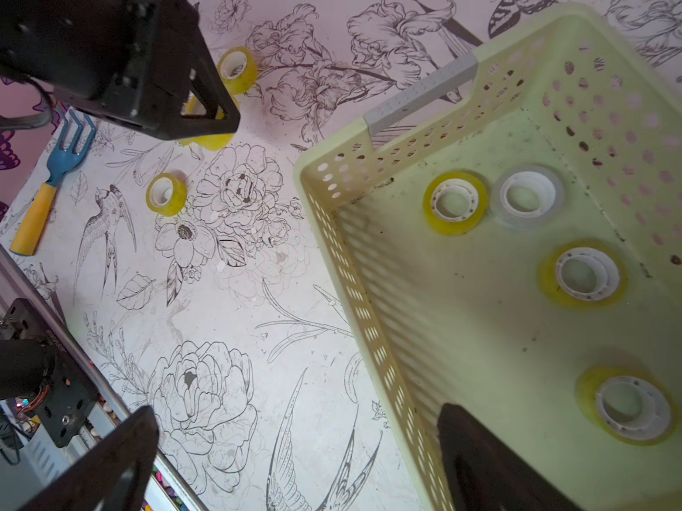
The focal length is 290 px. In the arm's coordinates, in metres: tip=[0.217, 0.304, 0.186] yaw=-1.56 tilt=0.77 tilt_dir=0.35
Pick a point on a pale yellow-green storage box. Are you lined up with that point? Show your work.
Pale yellow-green storage box: pixel (465, 336)
Spot straight below the gripper: (364, 372)
Gap right in the image ≈ 0.082 m
Gap up in the image ≈ 0.029 m
Image right, in the arm's axes = (cos(yaw), sin(yaw)) = (cos(-1.56), sin(-1.56)) = (0.011, -1.000)
Image up, in the arm's axes = (-sin(yaw), cos(yaw)) = (1.000, 0.011)
Move = gap right × image right + gap up × image up = 0.082 × (0.011, -1.000) + 0.029 × (1.000, 0.011) = (0.030, -0.082) m
New position = tip + move = (0.217, 0.304) + (0.030, -0.082) = (0.247, 0.222) m
Distance to move = √(0.030² + (-0.082)²) = 0.087 m
Lined up (within 0.02 m)? 0.087 ≥ 0.02, so no
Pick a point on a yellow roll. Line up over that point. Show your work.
Yellow roll: pixel (459, 182)
Spot straight below the gripper: (364, 372)
Gap right in the image ≈ 0.090 m
Gap up in the image ≈ 0.147 m
Image right, in the arm's axes = (cos(yaw), sin(yaw)) = (cos(-1.56), sin(-1.56)) = (0.011, -1.000)
Image up, in the arm's axes = (-sin(yaw), cos(yaw)) = (1.000, 0.011)
Move = gap right × image right + gap up × image up = 0.090 × (0.011, -1.000) + 0.147 × (1.000, 0.011) = (0.148, -0.088) m
New position = tip + move = (0.217, 0.304) + (0.148, -0.088) = (0.365, 0.216) m
Distance to move = √(0.148² + (-0.088)²) = 0.172 m
Lined up before the move (within 0.02 m)? 0.172 ≥ 0.02, so no
